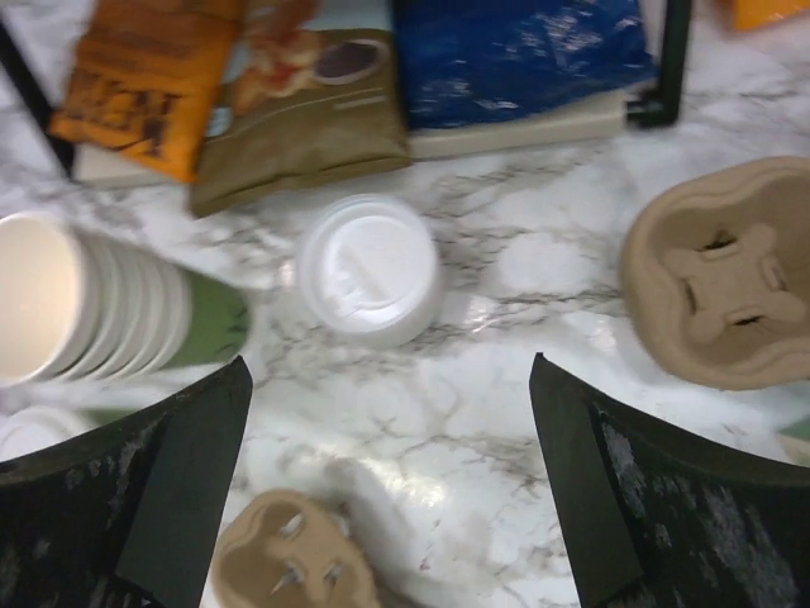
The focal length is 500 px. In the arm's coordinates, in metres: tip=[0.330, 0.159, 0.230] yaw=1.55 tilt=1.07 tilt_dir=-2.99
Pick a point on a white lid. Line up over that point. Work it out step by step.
White lid: at (370, 259)
Where the gripper would land: (491, 382)
Offset right in the image: about -0.068 m
Offset up in the image: about 0.081 m
Image right, in the arm's axes = (cos(yaw), sin(yaw)) = (cos(1.55), sin(1.55)) = (0.021, 1.000)
Image up, in the arm's axes = (-sin(yaw), cos(yaw)) = (-1.000, 0.021)
Move = offset right * image right + offset up * image up = -0.068 * (0.021, 1.000) + 0.081 * (-1.000, 0.021) = (-0.082, -0.066) m
New position = tip + move = (0.330, 0.159) + (-0.082, -0.066) = (0.248, 0.093) m
Length of the move = sqrt((-0.082)^2 + (-0.066)^2) = 0.105 m
Lined up to begin with (within 0.02 m)? 0.105 >= 0.02, so no
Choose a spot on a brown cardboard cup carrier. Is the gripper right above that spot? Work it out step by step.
Brown cardboard cup carrier: at (715, 256)
Where the gripper would land: (491, 382)
Offset right in the image: about 0.134 m
Offset up in the image: about 0.066 m
Image right, in the arm's axes = (cos(yaw), sin(yaw)) = (cos(1.55), sin(1.55)) = (0.021, 1.000)
Image up, in the arm's axes = (-sin(yaw), cos(yaw)) = (-1.000, 0.021)
Move = offset right * image right + offset up * image up = 0.134 * (0.021, 1.000) + 0.066 * (-1.000, 0.021) = (-0.063, 0.135) m
New position = tip + move = (0.330, 0.159) + (-0.063, 0.135) = (0.267, 0.294) m
Length of the move = sqrt((-0.063)^2 + 0.135^2) = 0.149 m
Lined up (within 0.02 m)? 0.149 >= 0.02, so no
